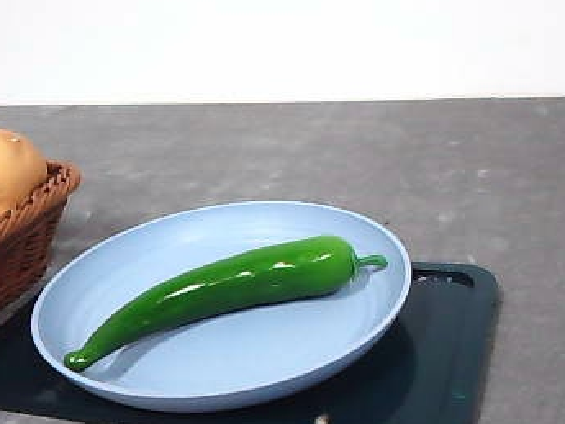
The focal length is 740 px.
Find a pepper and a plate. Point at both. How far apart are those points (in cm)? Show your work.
Pepper: pixel (311, 266), depth ≈ 39.4 cm
Plate: pixel (253, 356), depth ≈ 37.0 cm
Gap in the image plane ≈ 5.5 cm
Depth gap = 39.4 − 37.0 = 2.4 cm
Straight-line distance = √(gap in the image plane² + depth gap²) = √(5.5² + 2.4²) = 6.0 cm
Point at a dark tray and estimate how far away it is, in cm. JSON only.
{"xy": [402, 405], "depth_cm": 33.2}
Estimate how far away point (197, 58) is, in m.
0.769
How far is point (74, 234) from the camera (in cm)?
53.8
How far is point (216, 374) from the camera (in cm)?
36.1
